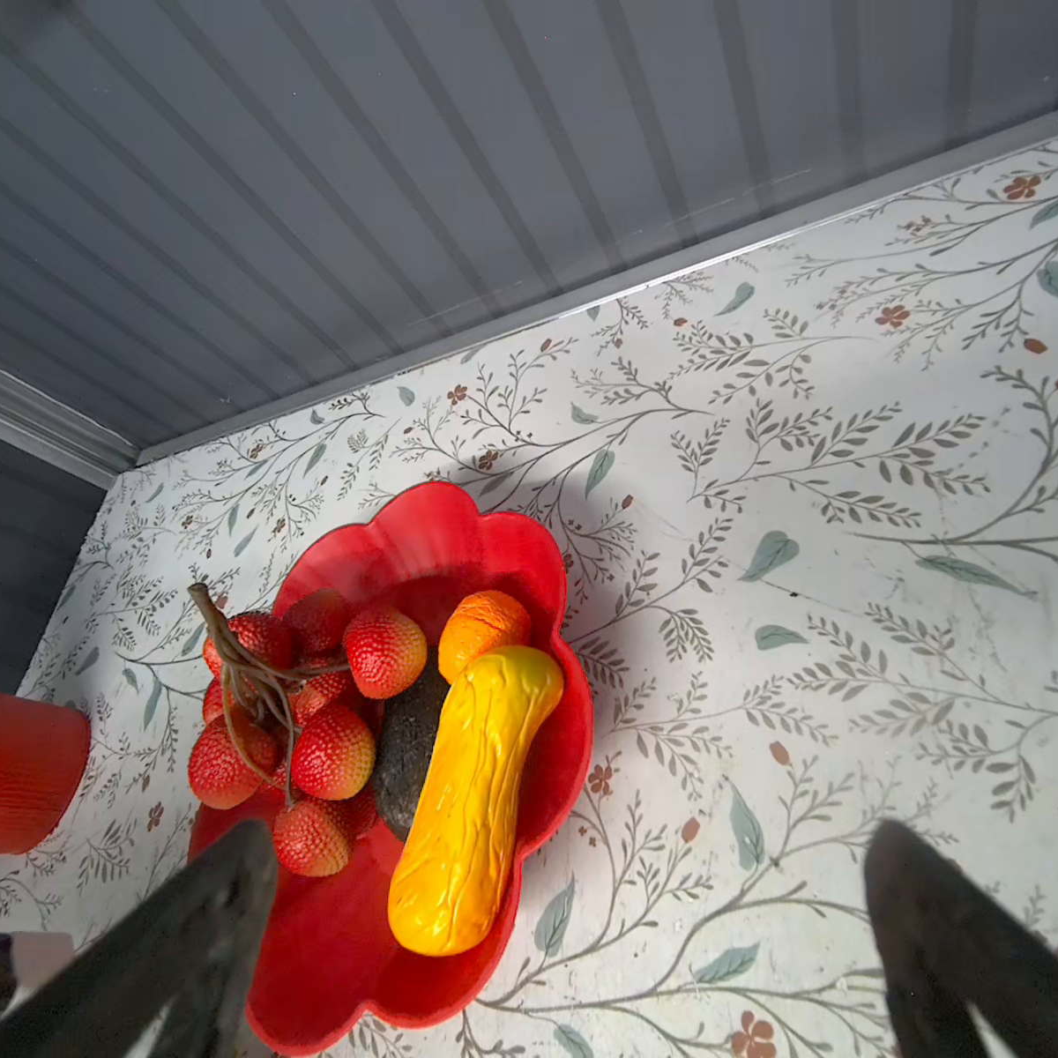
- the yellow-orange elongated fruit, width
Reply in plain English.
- Looks like 1.7 inches.
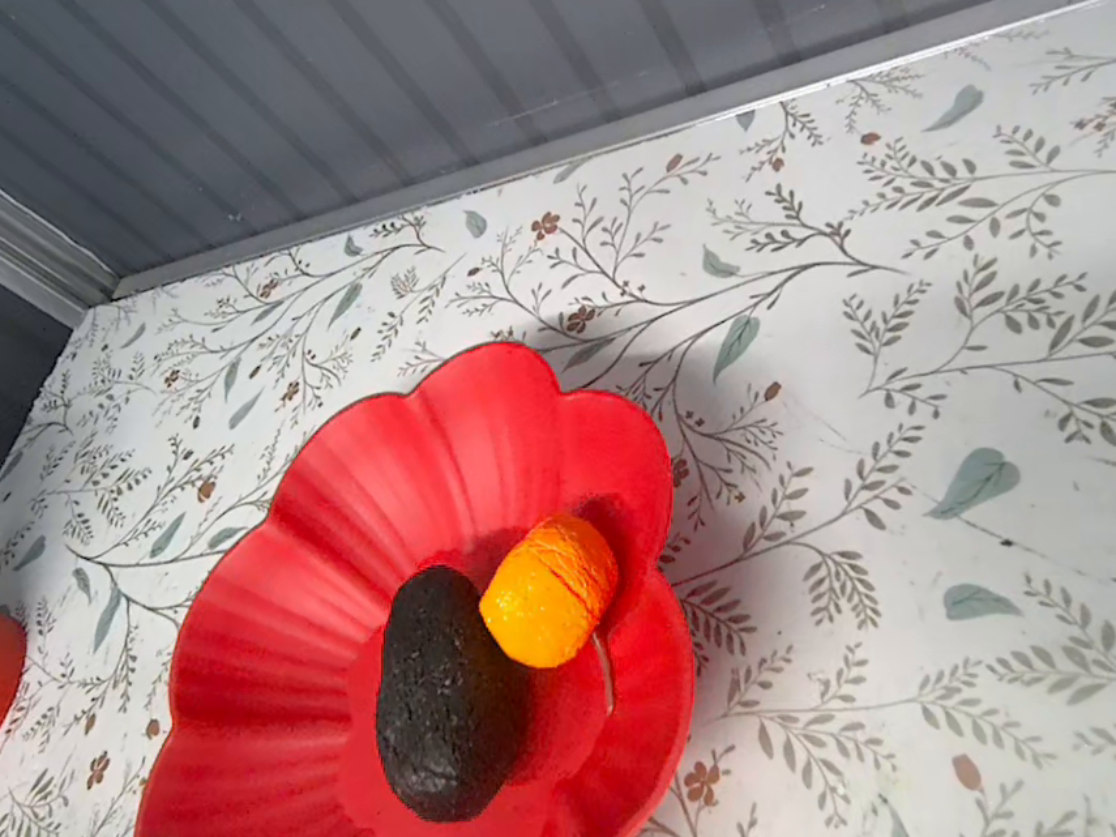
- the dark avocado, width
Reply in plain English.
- Looks like 2.1 inches.
